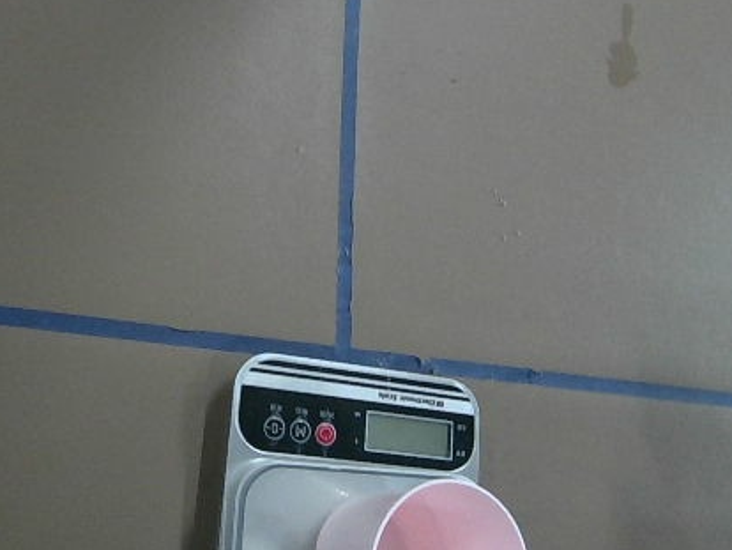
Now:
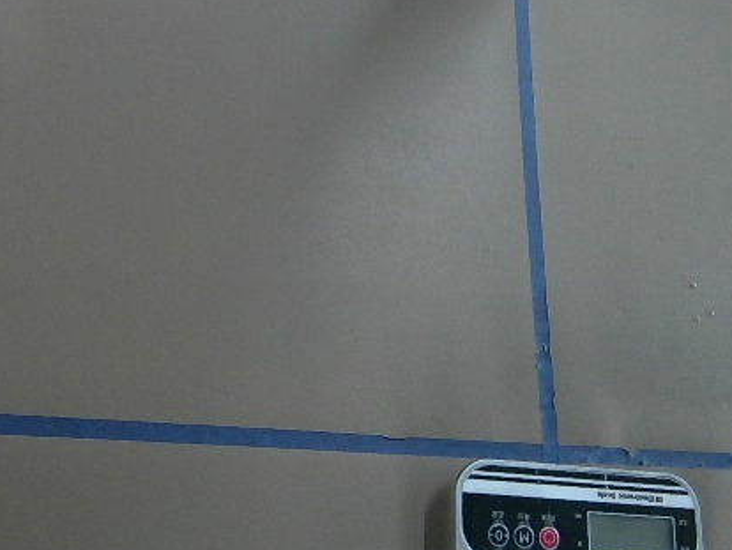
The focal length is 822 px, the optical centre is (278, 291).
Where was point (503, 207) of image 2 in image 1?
[317, 110]
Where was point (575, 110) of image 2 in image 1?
[403, 20]
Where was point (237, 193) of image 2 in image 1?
[33, 69]
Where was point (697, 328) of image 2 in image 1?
[501, 245]
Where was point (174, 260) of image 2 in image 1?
out of view
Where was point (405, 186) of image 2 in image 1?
[217, 79]
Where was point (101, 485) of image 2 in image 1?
out of view
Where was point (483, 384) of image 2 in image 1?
[279, 283]
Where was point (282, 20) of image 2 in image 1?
out of view
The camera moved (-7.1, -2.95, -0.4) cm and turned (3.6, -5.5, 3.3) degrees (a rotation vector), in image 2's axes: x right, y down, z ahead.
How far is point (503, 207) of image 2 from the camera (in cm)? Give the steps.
In image 1: (317, 110)
Lens distortion: small
With the camera's turn undone = (317, 110) rotated by (-3.6, 5.5, -3.3) degrees = (387, 158)
Shift in x = 387 - 503 = -116 px
Pixels from centre = 387 - 278 = 109 px
Depth = (focal length · move right - pixels from centre · move ahead) / shift = (822 · (-7.1) - 109 · (-0.4)) / (-116) = (-5836.2 - (-43.6)) / (-116) = -5792.6 / (-116) = 49.9 cm
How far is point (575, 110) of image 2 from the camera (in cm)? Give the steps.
In image 1: (403, 20)
Lens distortion: small
With the camera's turn undone = (403, 20) rotated by (-3.6, 5.5, -3.3) degrees = (468, 63)
Shift in x = 468 - 575 = -107 px
Pixels from centre = 468 - 278 = 190 px
Depth = (focal length · move right - pixels from centre · move ahead) / shift = (822 · (-7.1) - 190 · (-0.4)) / (-107) = (-5836.2 - (-76)) / (-107) = -5760.2 / (-107) = 53.8 cm
